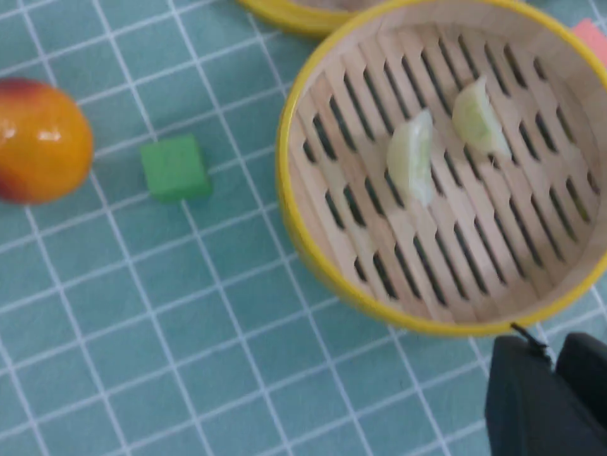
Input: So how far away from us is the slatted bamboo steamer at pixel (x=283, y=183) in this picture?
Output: approx. 32.8 cm
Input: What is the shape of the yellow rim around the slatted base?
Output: Round.
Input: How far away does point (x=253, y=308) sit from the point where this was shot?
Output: approx. 37.7 cm
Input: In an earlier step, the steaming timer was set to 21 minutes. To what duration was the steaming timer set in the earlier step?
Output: The steaming timer was set to 21 minutes.
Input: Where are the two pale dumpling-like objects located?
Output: The two pale dumpling-like objects are in the slatted steamer with the yellow rim.
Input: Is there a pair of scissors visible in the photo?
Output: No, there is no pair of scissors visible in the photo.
